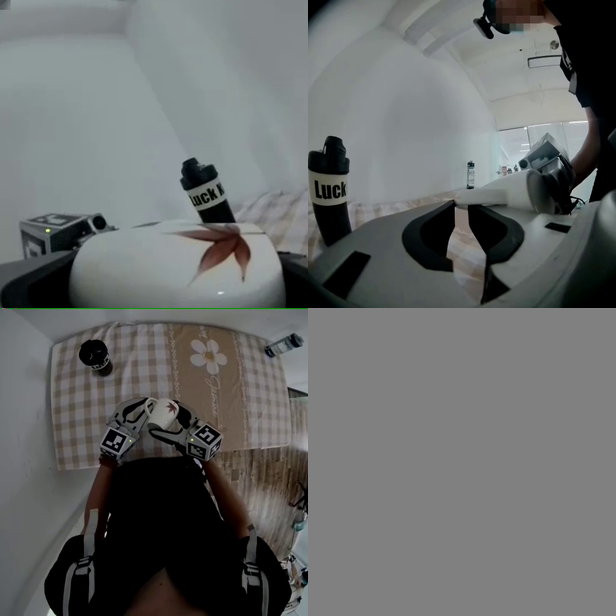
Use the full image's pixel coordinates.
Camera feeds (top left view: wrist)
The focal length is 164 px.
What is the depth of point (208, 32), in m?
0.440
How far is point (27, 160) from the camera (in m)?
0.465
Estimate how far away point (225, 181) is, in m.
0.634
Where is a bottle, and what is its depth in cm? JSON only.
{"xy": [202, 192], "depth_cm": 34.0}
